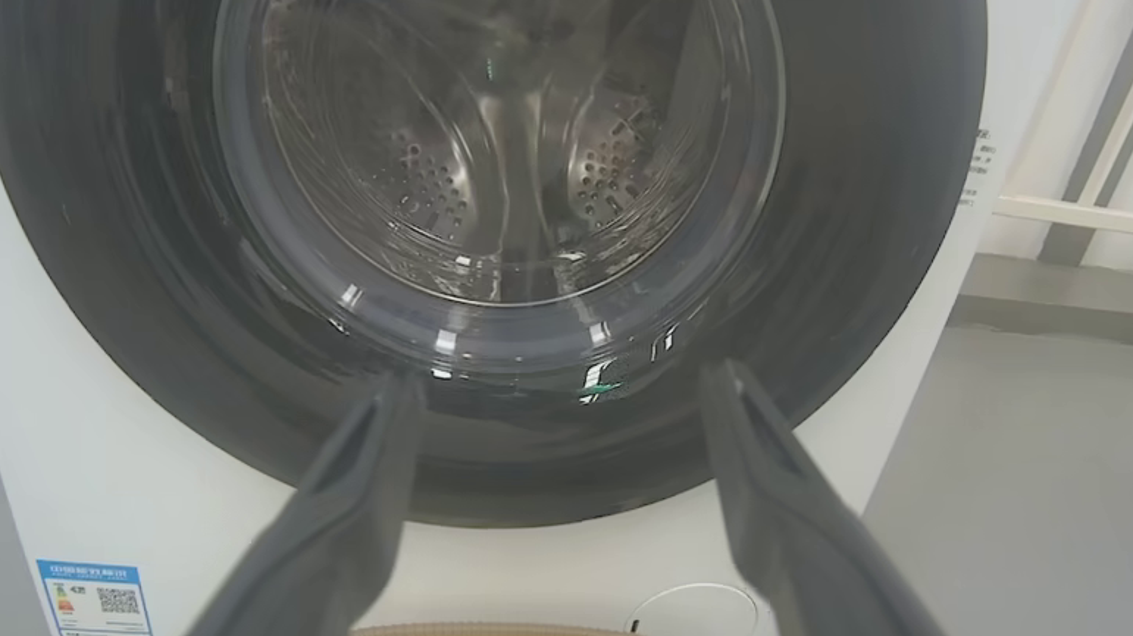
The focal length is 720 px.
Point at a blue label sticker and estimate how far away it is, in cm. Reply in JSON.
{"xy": [94, 605], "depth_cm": 49.4}
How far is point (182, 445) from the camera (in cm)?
43.7
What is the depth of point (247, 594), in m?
0.07
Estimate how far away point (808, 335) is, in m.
0.42
